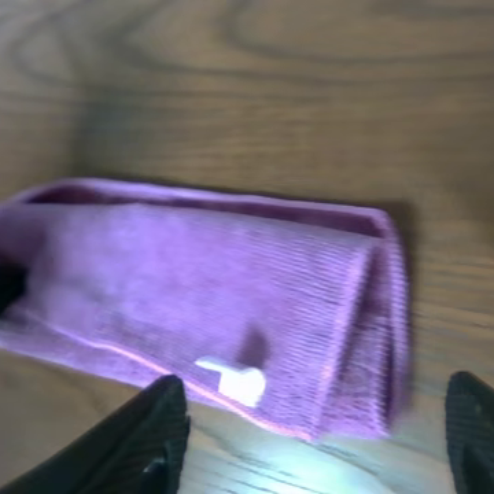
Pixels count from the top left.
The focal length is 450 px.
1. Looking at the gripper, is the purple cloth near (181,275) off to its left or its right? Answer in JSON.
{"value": "left"}
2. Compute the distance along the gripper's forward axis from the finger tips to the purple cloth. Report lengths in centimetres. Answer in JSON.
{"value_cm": 13.0}
